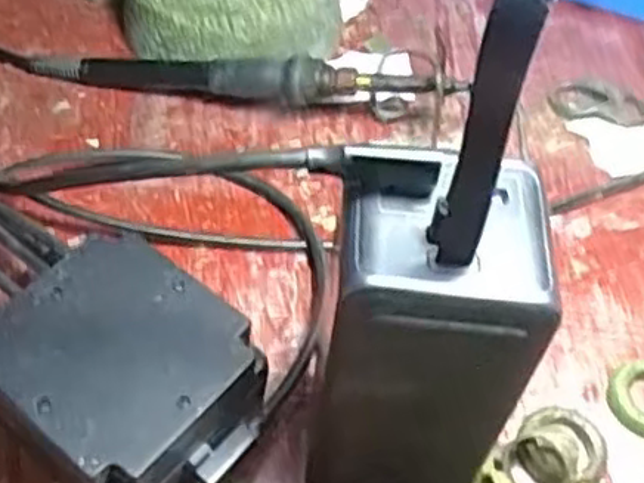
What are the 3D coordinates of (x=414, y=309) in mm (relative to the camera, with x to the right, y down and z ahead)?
(22, 16, 226)

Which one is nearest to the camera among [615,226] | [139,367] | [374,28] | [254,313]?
[139,367]

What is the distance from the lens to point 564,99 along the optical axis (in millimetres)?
457

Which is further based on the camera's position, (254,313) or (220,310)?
(254,313)

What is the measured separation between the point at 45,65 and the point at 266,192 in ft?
0.439

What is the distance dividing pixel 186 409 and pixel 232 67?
190 mm

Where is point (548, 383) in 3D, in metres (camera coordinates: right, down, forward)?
(0.086, 0.054, 0.367)

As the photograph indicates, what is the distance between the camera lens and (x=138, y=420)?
11.19 inches

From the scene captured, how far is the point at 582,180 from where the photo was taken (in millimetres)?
430

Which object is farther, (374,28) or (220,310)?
(374,28)

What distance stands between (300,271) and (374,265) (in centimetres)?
16.1

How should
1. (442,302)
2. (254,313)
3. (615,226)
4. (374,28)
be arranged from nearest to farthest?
(442,302) → (254,313) → (615,226) → (374,28)

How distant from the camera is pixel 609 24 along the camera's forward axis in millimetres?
506

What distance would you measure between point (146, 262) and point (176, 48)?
0.152 meters

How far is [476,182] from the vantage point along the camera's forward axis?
20.6 centimetres

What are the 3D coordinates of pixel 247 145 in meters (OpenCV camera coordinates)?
(-0.037, -0.046, 0.434)

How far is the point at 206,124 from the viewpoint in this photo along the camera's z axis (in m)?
0.432

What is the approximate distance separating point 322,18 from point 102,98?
0.114 meters

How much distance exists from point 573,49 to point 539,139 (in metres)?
0.086

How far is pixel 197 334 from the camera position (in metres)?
0.304

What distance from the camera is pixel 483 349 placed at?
23.5cm

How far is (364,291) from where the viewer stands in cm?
22.4

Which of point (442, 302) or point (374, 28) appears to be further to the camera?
point (374, 28)
